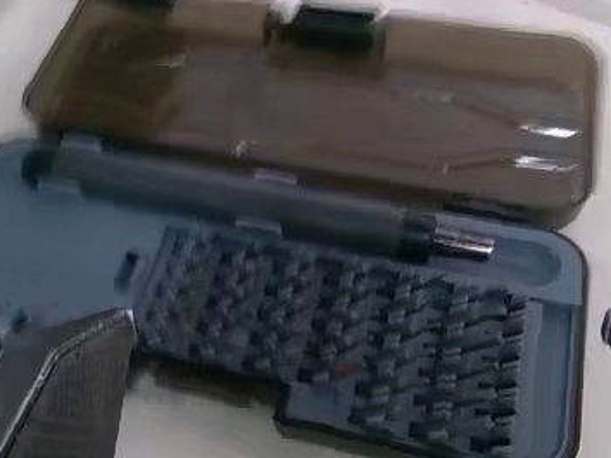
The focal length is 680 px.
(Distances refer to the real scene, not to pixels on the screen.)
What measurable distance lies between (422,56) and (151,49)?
0.105 meters

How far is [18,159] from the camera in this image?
240 millimetres

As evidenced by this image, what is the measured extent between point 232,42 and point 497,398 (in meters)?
0.167

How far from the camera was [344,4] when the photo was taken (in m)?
0.271

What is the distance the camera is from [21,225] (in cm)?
22.6

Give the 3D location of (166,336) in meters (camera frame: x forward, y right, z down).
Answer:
(0.201, -0.042, 0.032)

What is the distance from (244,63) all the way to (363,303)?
112mm

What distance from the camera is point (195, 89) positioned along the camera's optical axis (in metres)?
0.259

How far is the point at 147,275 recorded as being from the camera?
21.4cm

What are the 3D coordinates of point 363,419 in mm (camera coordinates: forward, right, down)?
(187, 16, 53)

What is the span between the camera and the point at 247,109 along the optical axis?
25.4cm

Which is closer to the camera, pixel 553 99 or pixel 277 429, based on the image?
pixel 277 429

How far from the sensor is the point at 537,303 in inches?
8.14

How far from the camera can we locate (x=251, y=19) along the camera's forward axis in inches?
10.92

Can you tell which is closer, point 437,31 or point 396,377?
point 396,377

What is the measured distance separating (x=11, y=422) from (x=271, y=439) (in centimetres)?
13.6

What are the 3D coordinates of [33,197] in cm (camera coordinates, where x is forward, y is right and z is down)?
(23.2, -9.4, -1.1)

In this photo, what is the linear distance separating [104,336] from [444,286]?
141 mm

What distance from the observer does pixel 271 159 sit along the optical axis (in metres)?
0.242

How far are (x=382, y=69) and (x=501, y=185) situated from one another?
0.065 m

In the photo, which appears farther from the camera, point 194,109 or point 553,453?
point 194,109
